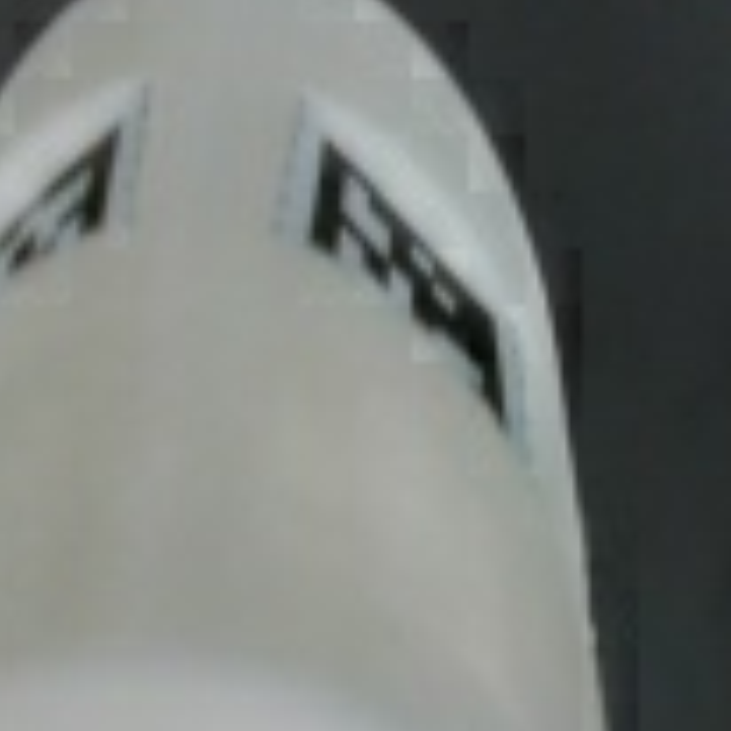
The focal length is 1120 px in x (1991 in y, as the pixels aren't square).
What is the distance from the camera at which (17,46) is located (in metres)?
0.254

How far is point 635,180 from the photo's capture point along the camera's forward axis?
24.5cm

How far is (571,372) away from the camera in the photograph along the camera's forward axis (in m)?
0.251

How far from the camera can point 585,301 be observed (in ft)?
0.817

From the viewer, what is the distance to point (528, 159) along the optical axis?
0.809ft

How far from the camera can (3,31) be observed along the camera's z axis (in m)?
0.254

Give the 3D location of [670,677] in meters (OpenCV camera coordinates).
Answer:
(0.072, 0.042, 0.257)

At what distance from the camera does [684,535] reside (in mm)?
253

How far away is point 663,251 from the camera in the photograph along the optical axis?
246 mm

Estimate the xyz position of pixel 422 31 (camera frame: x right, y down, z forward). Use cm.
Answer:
(1.2, -4.1, 24.6)

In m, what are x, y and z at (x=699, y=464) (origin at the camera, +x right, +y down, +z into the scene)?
(0.077, 0.013, 0.251)

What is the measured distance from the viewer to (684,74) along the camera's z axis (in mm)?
241
